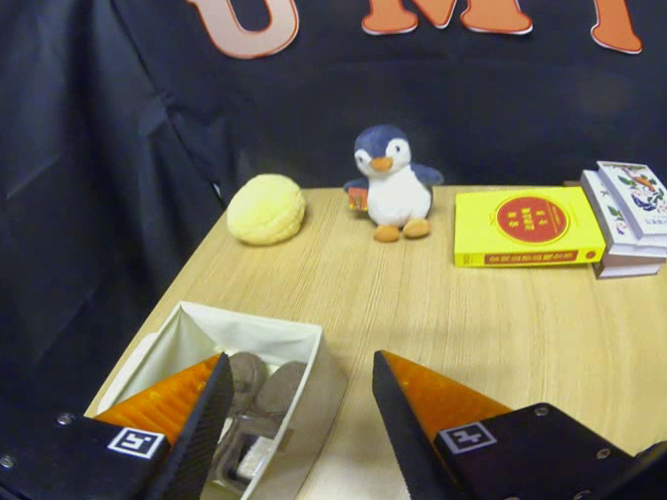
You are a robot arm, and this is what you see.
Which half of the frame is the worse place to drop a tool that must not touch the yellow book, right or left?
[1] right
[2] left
1
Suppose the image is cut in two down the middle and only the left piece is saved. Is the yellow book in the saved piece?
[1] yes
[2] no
2
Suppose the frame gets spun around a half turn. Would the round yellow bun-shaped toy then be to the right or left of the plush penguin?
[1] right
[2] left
1
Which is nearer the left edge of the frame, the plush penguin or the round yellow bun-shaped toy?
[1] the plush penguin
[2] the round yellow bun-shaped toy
2
